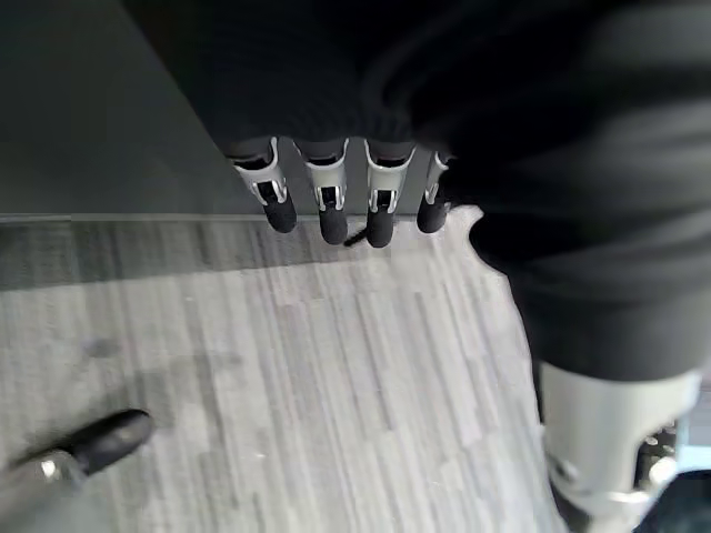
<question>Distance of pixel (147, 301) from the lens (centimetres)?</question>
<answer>Approximately 58.5 centimetres.</answer>
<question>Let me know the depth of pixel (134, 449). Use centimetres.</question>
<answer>I'd estimate 52.5 centimetres.</answer>
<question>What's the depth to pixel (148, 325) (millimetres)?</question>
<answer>It's about 577 millimetres away.</answer>
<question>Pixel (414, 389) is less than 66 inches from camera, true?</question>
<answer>Yes</answer>
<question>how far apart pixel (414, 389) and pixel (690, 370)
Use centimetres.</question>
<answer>Estimated: 84.4 centimetres.</answer>
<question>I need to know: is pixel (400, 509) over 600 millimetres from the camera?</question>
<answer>Yes</answer>
